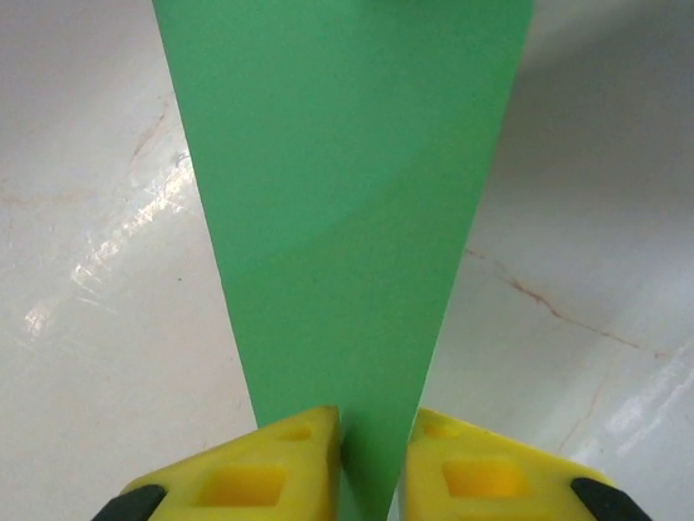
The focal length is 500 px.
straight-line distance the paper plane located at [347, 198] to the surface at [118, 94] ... 2.9 inches.
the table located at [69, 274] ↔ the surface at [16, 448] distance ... 1.8 inches.
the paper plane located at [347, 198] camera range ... 4.6 inches.
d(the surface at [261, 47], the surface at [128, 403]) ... 3.8 inches.
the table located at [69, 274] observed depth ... 5.3 inches.
